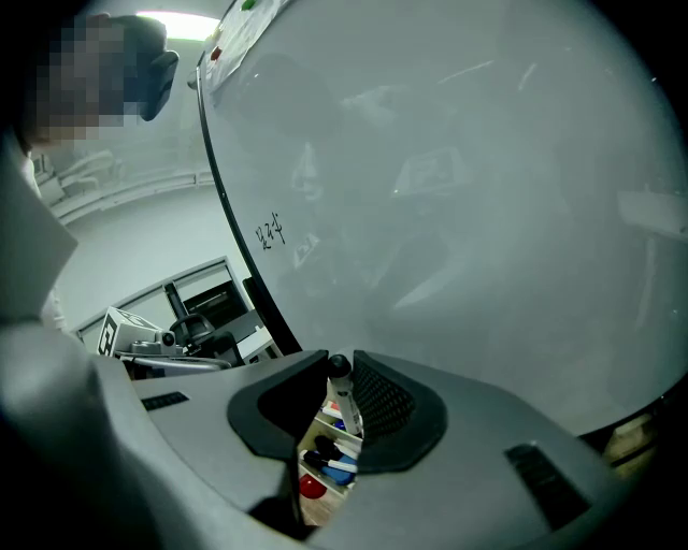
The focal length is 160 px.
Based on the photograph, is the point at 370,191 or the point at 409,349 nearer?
the point at 370,191

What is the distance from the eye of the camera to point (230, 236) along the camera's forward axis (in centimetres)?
191.5

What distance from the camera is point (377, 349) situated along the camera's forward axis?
0.130 m

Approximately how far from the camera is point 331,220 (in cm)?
10.7

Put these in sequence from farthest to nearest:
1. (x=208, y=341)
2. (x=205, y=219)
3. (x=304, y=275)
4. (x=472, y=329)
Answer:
(x=205, y=219), (x=208, y=341), (x=304, y=275), (x=472, y=329)

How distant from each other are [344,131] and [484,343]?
15.4 cm

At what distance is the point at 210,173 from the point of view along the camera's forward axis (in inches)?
59.29

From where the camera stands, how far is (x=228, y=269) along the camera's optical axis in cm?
190.3

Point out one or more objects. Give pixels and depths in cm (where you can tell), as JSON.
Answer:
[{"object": "marker", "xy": [344, 405]}, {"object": "whiteboard", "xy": [452, 216], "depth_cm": 6.9}]

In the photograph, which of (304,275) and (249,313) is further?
(249,313)

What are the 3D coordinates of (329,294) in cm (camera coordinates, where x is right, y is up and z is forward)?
(-1.3, -1.7, 13.6)

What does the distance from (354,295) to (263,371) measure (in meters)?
0.078

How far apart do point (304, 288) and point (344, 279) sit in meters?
0.049

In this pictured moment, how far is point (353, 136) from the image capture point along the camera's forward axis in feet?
0.252

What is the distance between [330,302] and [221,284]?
2.372m

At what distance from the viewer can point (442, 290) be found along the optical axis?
8.4cm

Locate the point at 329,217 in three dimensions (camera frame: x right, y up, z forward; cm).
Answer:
(-1.1, 3.8, 10.6)

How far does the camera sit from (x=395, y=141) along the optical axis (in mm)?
67
